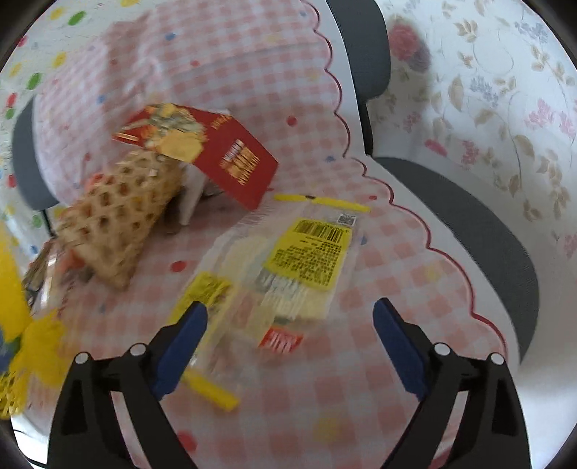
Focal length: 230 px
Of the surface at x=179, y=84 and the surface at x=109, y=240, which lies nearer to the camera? surface at x=109, y=240
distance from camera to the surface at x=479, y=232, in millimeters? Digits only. 166
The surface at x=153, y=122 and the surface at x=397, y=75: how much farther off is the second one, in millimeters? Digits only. 240
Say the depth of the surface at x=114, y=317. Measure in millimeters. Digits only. 143
